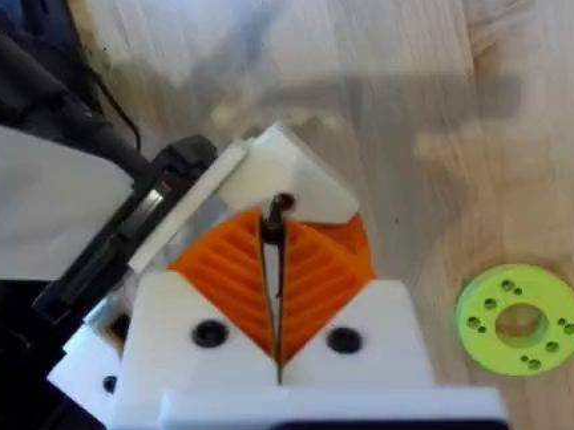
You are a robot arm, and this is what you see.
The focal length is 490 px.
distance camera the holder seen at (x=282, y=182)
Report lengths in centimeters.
Approximately 20.5 centimeters.
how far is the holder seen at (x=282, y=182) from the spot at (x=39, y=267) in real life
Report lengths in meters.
Approximately 0.104 meters.
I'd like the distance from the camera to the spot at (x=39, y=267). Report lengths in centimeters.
Approximately 19.0 centimeters.
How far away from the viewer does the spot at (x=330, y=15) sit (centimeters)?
Approximately 35.6 centimeters.
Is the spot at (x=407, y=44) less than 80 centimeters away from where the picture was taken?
Yes.
